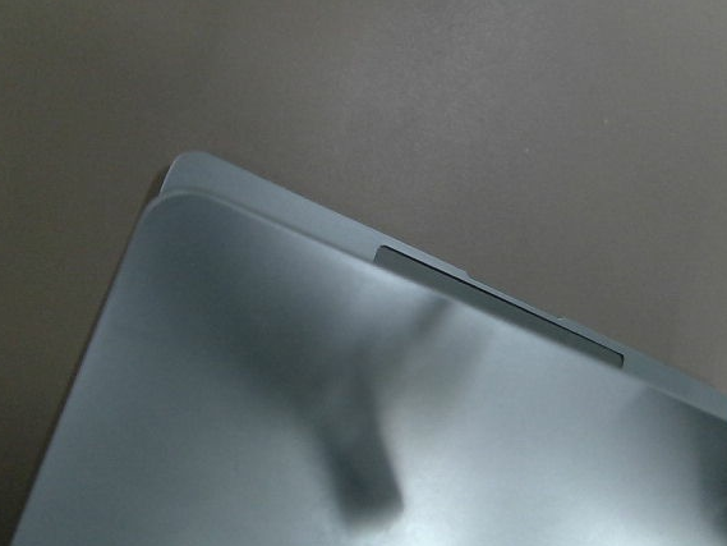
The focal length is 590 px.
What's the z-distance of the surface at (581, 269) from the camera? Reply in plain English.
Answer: The estimated depth of the surface at (581, 269) from the camera is 29.5 cm.
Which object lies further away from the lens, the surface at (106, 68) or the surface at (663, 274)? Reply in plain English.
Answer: In terms of distance to the camera, between the surface at (106, 68) and the surface at (663, 274) the larger belongs to the surface at (663, 274).
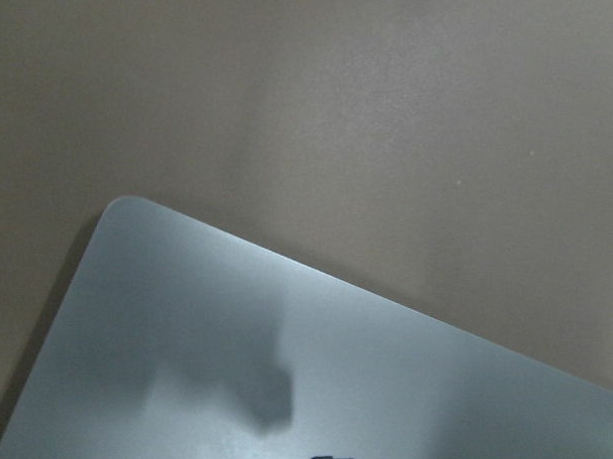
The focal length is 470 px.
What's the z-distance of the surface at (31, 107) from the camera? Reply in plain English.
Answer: The estimated depth of the surface at (31, 107) from the camera is 16.6 cm.
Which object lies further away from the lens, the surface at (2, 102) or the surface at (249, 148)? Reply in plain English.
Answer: In terms of distance to the camera, between the surface at (2, 102) and the surface at (249, 148) the larger belongs to the surface at (249, 148).
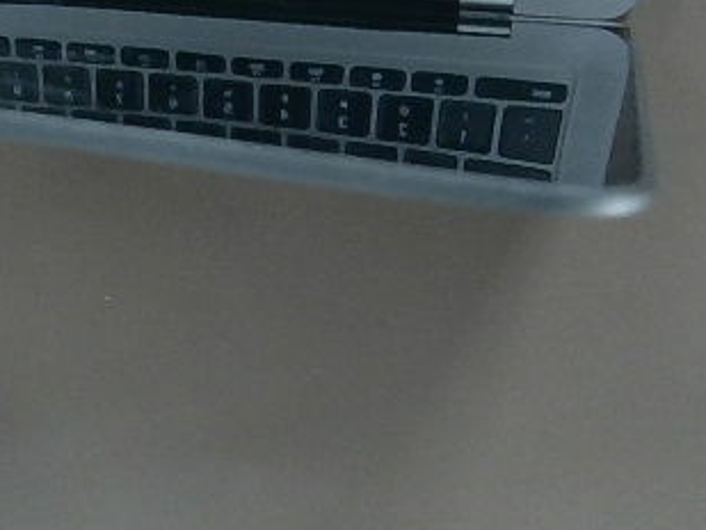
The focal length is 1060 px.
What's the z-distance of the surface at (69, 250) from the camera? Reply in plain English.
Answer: The estimated depth of the surface at (69, 250) from the camera is 34.9 cm.
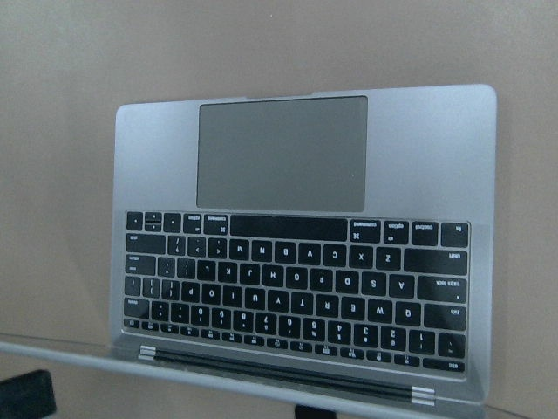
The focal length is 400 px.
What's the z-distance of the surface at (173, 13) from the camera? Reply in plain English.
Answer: The estimated depth of the surface at (173, 13) from the camera is 35.2 cm.
